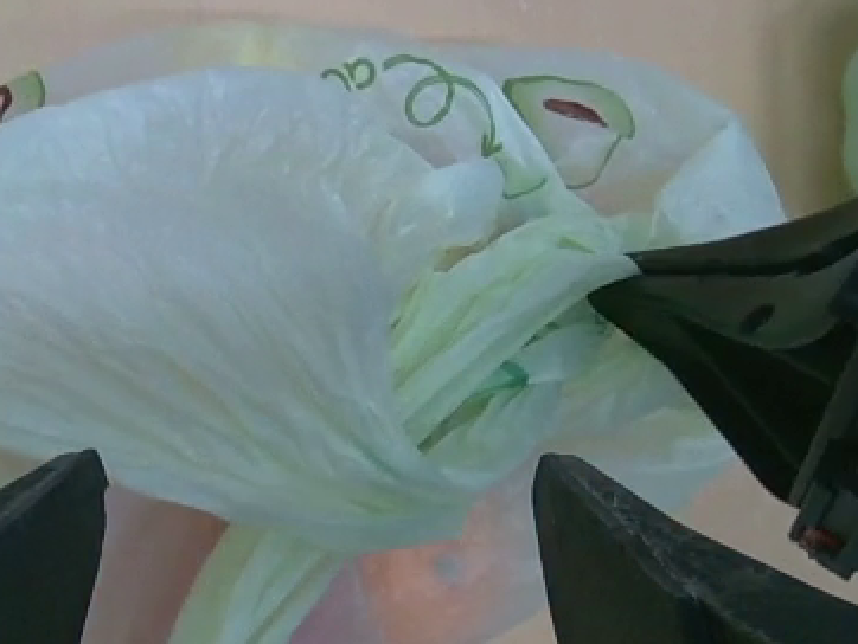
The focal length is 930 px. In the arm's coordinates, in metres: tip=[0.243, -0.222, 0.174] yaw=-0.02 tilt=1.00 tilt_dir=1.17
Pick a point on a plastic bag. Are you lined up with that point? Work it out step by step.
Plastic bag: pixel (292, 290)
Spot straight below the gripper: (187, 450)
Error right in the picture ≈ 0.021 m
Error up in the picture ≈ 0.035 m
Picture right, in the arm's axes = (cos(yaw), sin(yaw)) = (cos(-0.02), sin(-0.02)) = (1.000, -0.020)
Picture up, in the arm's axes = (-sin(yaw), cos(yaw)) = (0.020, 1.000)
Move = error right × picture right + error up × picture up = 0.021 × (1.000, -0.020) + 0.035 × (0.020, 1.000) = (0.022, 0.035) m
Goal = tip + move = (0.243, -0.222) + (0.022, 0.035) = (0.265, -0.187) m
Length of the move = √(0.022² + 0.035²) = 0.041 m
Lined up (within 0.02 m)? 0.041 ≥ 0.02, so no
